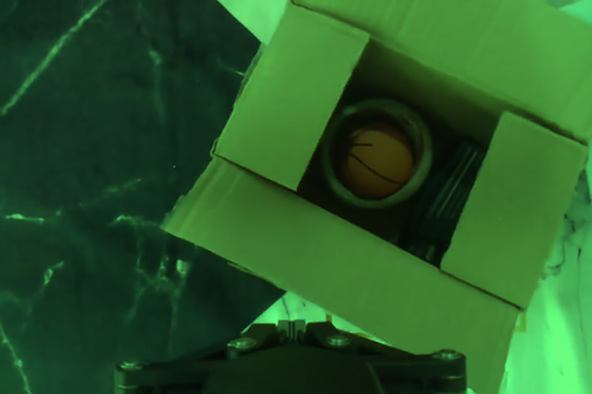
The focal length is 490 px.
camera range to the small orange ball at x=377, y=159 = 0.38 m.
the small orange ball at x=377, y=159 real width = 0.06 m.
